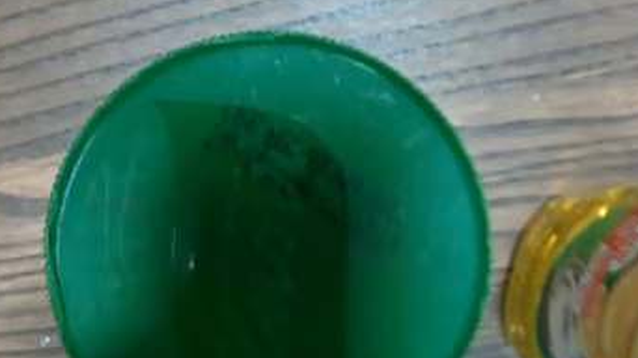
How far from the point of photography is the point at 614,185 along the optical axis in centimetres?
17.7

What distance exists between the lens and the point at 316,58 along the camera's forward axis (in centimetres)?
8.7

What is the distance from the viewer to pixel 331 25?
17.0cm

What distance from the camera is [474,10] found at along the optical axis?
17.2cm

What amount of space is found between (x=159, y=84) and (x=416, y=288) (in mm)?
47

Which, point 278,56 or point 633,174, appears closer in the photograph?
point 278,56

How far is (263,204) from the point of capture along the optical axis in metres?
0.087

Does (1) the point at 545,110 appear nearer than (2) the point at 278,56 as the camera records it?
No

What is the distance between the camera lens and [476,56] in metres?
0.173

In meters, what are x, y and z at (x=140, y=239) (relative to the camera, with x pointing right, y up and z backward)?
(-0.026, -0.009, -0.086)

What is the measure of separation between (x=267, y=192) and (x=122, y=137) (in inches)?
0.87

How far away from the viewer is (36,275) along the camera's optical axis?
0.167 meters

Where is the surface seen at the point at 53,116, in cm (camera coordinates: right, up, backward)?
(-7.3, 1.7, -16.6)

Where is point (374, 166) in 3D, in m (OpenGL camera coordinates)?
(0.008, 0.002, -0.088)

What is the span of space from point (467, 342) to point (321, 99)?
0.042 meters

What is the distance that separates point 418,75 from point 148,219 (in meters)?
0.106

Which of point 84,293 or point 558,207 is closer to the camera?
point 84,293

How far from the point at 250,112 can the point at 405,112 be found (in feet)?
0.073

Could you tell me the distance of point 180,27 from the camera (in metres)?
0.167

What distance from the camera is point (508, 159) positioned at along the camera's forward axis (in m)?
0.174
